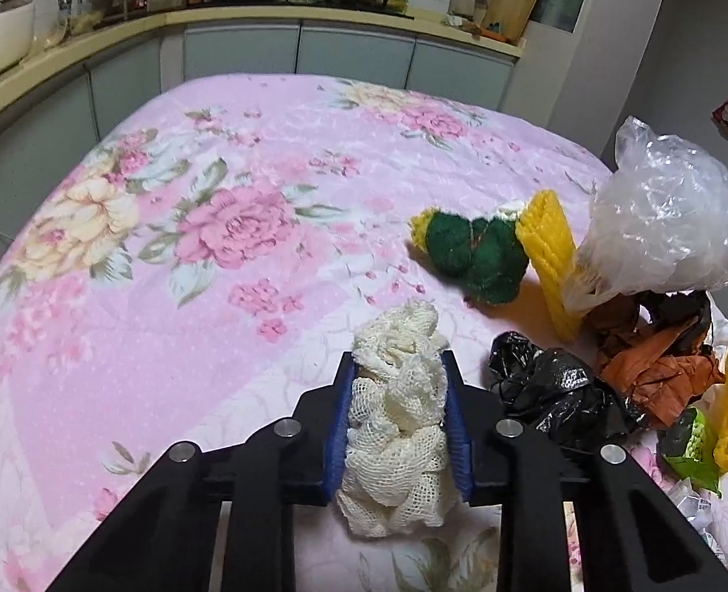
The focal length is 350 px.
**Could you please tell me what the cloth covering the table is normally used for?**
Protecting and decorating a table

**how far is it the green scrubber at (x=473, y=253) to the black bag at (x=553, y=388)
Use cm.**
8.9

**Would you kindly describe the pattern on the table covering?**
It has pink and cream flowers with green leaves on a pale pink background.

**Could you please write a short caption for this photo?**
A black gripper holds a bunched-up piece of cream mesh over a table with crumpled bags on it.

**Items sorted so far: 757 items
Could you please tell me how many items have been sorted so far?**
757 items

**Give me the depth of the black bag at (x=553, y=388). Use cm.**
10.6

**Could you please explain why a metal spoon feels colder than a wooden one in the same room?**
Metal conducts heat away from your hand faster than wood does.

